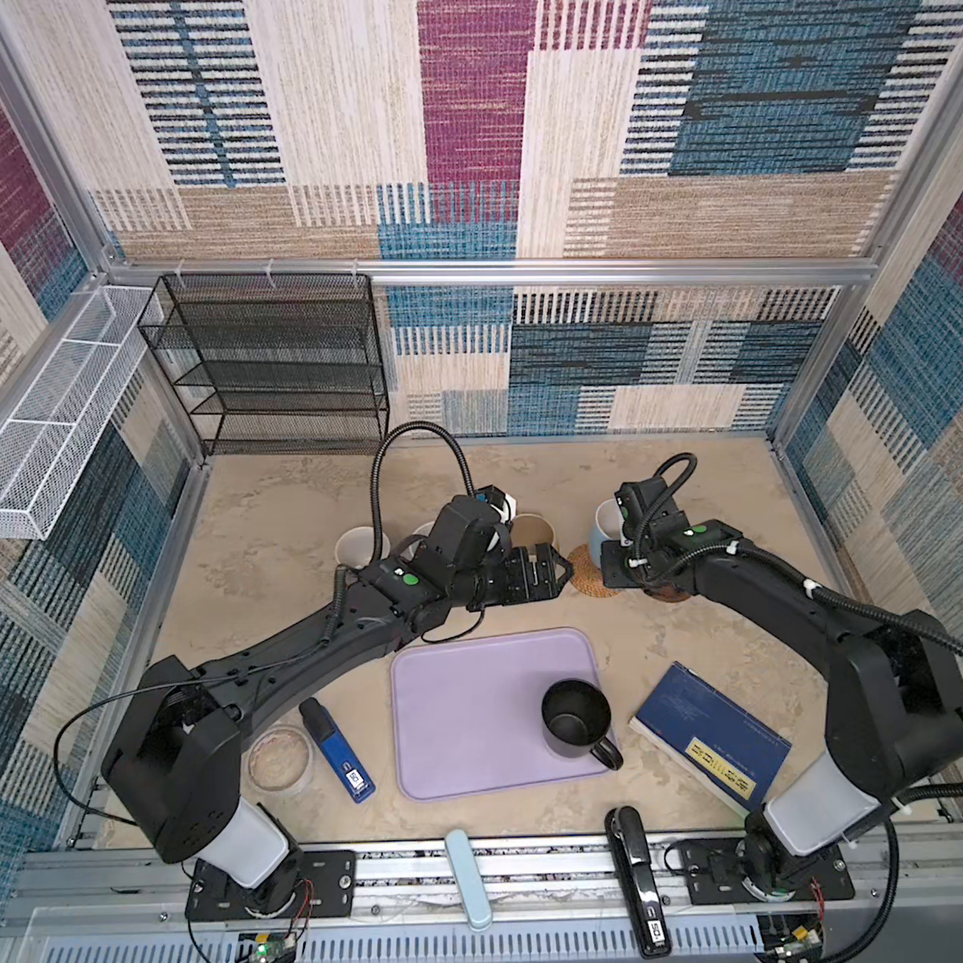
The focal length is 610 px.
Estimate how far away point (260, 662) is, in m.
0.48
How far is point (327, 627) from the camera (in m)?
0.53
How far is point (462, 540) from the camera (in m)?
0.62
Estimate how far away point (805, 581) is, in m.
0.53
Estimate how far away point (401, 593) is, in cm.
58.6
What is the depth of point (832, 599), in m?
0.53
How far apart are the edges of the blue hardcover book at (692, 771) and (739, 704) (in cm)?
12.6
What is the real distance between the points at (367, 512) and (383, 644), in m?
0.18
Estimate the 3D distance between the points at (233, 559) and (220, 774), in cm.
66.8
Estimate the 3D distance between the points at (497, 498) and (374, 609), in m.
0.26
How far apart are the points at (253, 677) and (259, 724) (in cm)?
3.6
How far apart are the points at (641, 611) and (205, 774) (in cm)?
73.6
